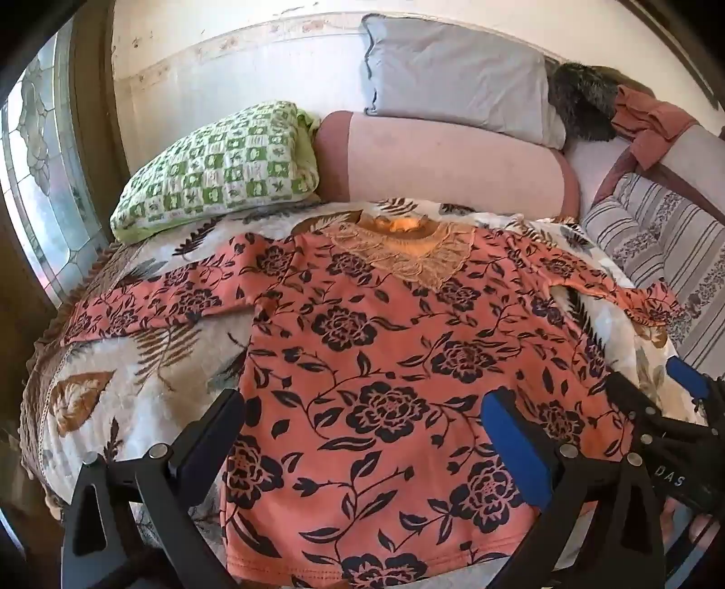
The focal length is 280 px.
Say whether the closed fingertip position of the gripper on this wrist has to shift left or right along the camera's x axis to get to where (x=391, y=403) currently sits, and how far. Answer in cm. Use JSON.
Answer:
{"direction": "right", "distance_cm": 2.8}

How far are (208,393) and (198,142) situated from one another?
22.38 inches

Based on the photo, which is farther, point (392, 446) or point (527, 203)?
point (527, 203)

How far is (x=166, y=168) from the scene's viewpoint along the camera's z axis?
0.446 meters

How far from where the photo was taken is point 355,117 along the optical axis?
0.634 metres

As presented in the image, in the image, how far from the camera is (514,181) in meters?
0.604

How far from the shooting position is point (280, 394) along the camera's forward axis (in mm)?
257

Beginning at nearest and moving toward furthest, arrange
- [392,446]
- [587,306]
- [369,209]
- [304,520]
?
[304,520] < [392,446] < [587,306] < [369,209]

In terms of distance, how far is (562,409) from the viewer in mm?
236

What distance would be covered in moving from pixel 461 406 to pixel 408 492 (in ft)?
0.304

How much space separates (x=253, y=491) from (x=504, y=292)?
1.361 ft

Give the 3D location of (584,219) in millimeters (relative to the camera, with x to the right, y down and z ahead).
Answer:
(681, -280, 614)

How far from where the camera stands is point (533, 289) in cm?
39.8

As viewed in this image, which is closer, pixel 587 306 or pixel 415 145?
pixel 587 306

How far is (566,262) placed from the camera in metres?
0.434

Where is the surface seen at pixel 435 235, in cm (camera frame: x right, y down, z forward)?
(13.5, -13.9, 48.6)

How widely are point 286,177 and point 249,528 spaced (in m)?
0.571

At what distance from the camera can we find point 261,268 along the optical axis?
15.80 inches

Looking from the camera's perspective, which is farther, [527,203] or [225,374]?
[527,203]

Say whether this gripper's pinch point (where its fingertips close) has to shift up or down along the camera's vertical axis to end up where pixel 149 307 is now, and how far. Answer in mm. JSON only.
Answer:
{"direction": "up", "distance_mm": 40}

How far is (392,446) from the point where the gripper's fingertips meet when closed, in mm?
118

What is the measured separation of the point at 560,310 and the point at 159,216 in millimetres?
778

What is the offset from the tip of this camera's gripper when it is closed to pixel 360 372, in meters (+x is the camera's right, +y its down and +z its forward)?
(-0.002, 0.029, 0.154)

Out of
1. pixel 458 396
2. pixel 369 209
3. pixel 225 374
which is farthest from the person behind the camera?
pixel 369 209

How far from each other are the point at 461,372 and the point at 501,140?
695 millimetres

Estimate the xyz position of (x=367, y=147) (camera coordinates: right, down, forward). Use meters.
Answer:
(0.014, -0.399, 0.599)

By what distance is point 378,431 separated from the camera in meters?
0.228
